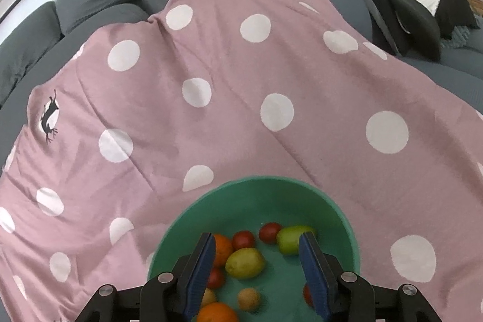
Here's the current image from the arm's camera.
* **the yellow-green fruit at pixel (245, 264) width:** 4.3 cm
